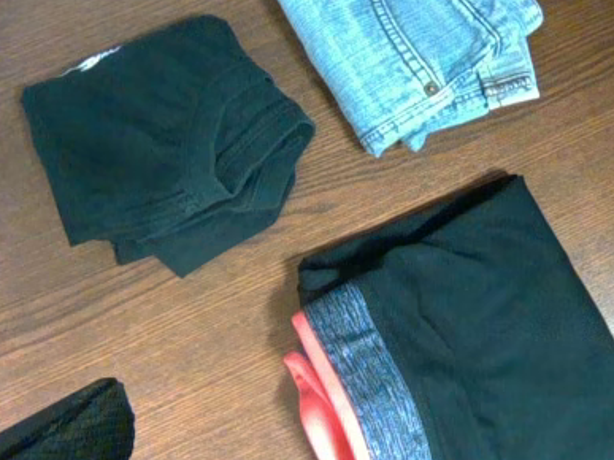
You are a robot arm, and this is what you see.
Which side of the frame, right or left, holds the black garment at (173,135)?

left

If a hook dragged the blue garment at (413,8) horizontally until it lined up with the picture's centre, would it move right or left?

left

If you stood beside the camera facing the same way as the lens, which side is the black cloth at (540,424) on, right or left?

right

